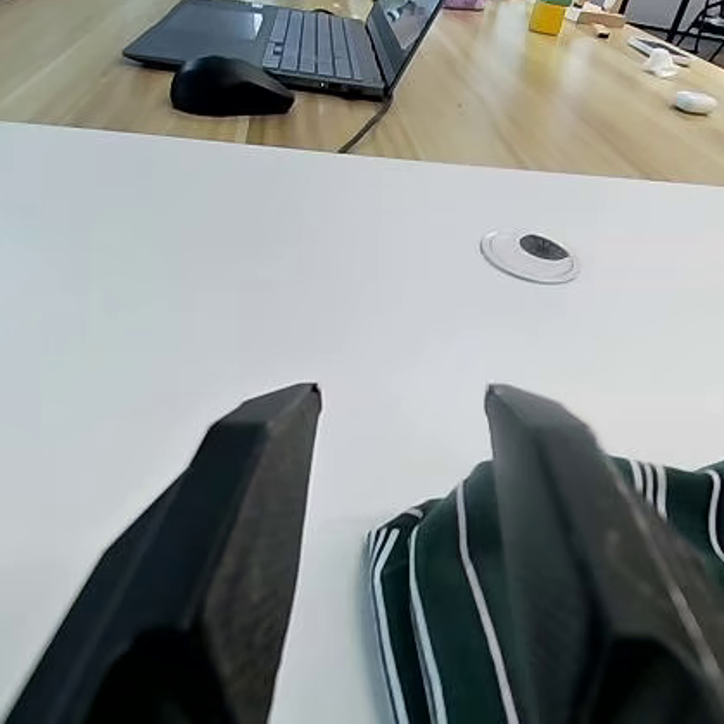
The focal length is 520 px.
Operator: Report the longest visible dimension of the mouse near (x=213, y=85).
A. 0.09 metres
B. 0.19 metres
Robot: A.
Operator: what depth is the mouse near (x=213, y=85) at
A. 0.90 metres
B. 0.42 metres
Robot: B.
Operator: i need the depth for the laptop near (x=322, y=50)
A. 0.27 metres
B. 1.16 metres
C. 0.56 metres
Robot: C.
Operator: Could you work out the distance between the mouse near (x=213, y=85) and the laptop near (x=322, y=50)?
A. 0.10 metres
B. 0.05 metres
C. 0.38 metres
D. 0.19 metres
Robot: D.
